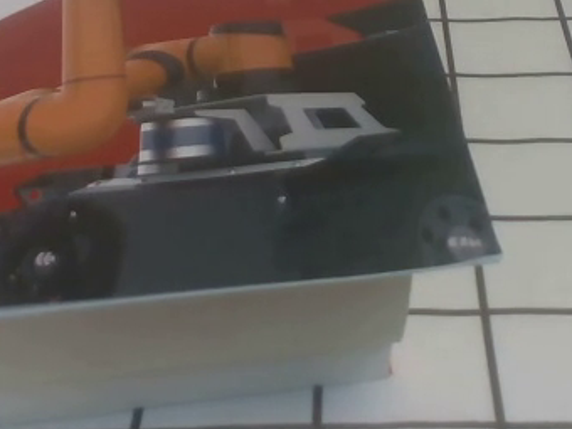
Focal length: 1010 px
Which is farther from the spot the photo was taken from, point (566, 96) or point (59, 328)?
Point (566, 96).
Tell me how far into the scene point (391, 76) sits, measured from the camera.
28.2cm.
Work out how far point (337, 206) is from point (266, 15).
9.2cm.
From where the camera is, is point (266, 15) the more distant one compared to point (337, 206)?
Yes.
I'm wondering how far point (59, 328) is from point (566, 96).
21.4cm.
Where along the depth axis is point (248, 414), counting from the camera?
27.4cm.
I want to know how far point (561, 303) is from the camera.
29.5cm.
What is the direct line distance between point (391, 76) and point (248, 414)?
10.0cm.
